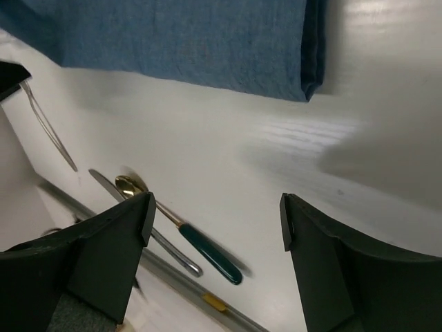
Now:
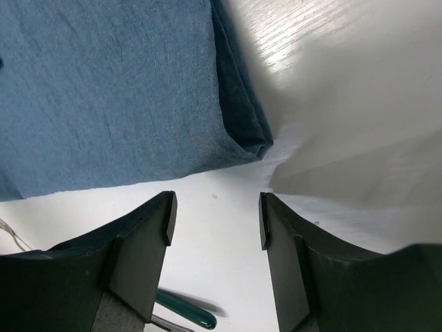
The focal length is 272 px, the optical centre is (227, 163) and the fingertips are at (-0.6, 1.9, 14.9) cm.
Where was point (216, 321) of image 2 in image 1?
[242, 279]
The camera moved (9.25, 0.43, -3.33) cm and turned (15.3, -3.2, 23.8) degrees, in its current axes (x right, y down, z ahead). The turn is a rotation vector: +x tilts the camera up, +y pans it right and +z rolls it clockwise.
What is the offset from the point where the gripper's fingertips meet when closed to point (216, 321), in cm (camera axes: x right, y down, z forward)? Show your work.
Same point in image 1: (242, 279)
Lens distortion: small
With the camera's turn undone = (242, 279) rotated by (-15.3, 3.2, -23.8) degrees = (331, 354)
Parallax in x = 331 - 216 = 115 px
Pixels from centre = 331 - 227 = 104 px
Depth = (focal length * move right - pixels from centre * move ahead) / parallax = (272 * 9.25 - 104 * (-3.33)) / 115 = (2516 - (-346.32)) / 115 = 2862.32 / 115 = 24.9 cm
Right of the camera = (x - centre x) * depth / focal length = (216 - 227) * 24.9 / 272 = -1.0 cm
Down from the camera = (y - centre y) * depth / focal length = (321 - 163) * 24.9 / 272 = 14.5 cm
From the fingertips = (right, down, depth) - fingertips = (-1.0, 14.5, 24.9) - (-0.6, 1.9, 14.9) = (-0.4, 12.6, 10.0) cm
Is that point where the fingertips would close? no
